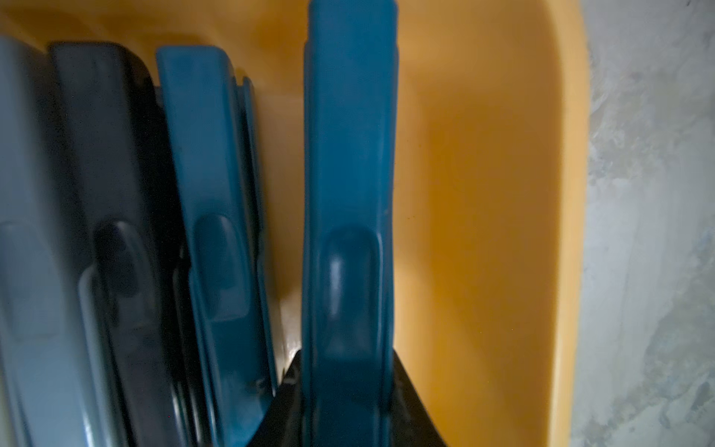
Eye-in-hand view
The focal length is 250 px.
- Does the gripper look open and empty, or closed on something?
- Closed on something
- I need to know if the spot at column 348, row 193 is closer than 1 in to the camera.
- No.
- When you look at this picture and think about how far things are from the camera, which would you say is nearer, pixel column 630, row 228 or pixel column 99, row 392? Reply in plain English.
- Pixel column 99, row 392.
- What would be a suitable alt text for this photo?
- A long blue plastic item held above a yellow-orange container with similar items lined up on the left.
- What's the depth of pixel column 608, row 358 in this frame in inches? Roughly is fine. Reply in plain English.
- Approximately 6 in.
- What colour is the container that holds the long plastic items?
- Yellow-orange
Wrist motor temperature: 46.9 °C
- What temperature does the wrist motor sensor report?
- The wrist motor temperature is 46.9 °C.
